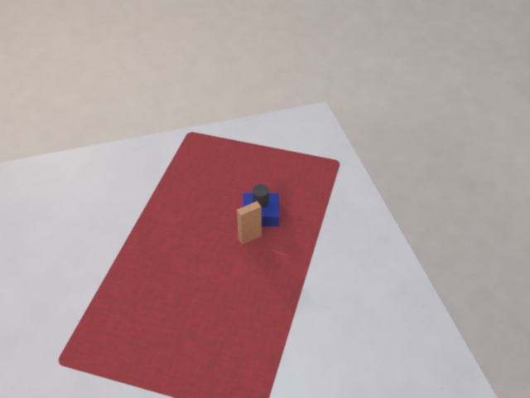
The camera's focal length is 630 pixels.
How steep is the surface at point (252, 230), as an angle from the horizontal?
Approximately 90 deg.
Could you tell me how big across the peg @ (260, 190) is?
Approximately 2.8 centimeters.
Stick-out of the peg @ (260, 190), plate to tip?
Approximately 3.0 centimeters.
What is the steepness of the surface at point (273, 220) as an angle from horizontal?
Approximately 88 deg.
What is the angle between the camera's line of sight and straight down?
Approximately 43 deg.
